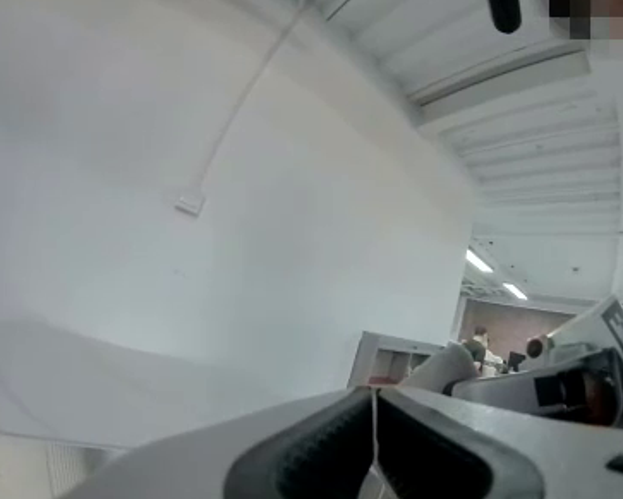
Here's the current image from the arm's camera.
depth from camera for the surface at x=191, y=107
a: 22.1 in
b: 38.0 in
b: 38.0 in
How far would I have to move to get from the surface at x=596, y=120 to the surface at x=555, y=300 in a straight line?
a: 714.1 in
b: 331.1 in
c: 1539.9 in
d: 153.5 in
d: 153.5 in
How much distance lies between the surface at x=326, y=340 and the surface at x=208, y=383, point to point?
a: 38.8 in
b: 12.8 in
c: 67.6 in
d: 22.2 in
d: 22.2 in
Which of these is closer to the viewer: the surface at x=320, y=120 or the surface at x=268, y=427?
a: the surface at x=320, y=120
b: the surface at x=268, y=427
b: the surface at x=268, y=427
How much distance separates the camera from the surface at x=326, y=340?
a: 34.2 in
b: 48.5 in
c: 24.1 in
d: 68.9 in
b: 48.5 in
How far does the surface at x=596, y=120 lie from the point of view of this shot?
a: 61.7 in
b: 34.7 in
b: 34.7 in
